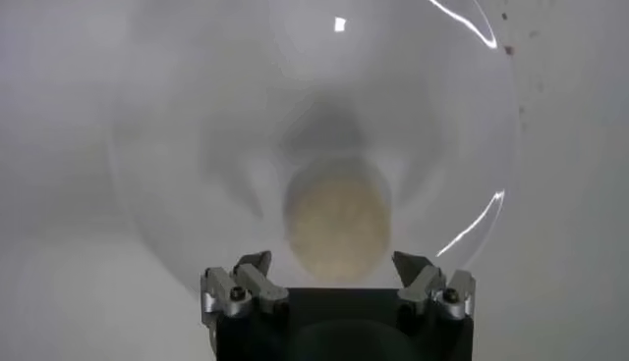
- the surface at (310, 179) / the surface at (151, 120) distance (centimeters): 13.1
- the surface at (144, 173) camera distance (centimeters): 25.0
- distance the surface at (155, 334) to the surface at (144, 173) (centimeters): 12.9
